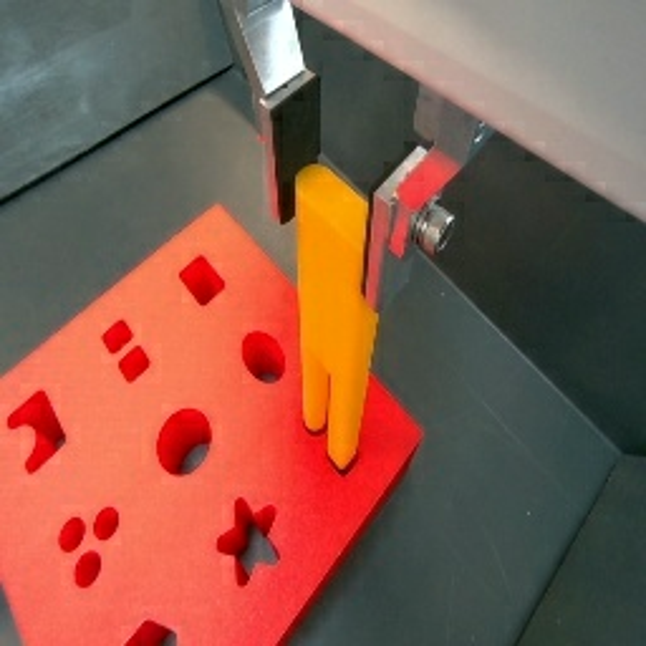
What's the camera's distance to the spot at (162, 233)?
16 in, roughly.
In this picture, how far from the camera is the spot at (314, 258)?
The spot at (314, 258) sits about 6 in away.
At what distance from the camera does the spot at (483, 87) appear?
The depth is 3 in.
